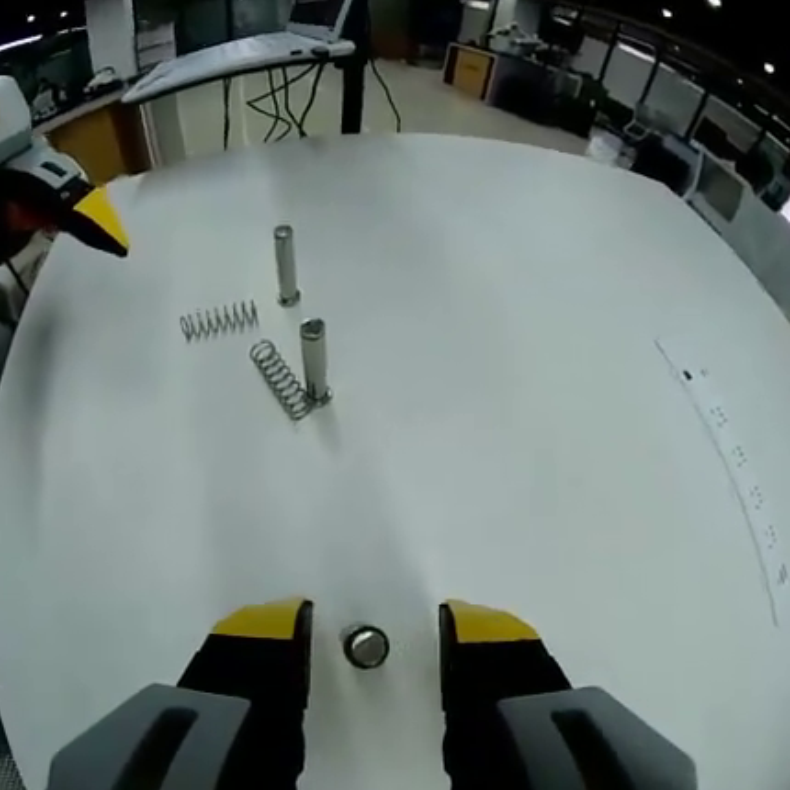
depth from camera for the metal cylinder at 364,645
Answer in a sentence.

The metal cylinder at 364,645 sits about 114mm away.

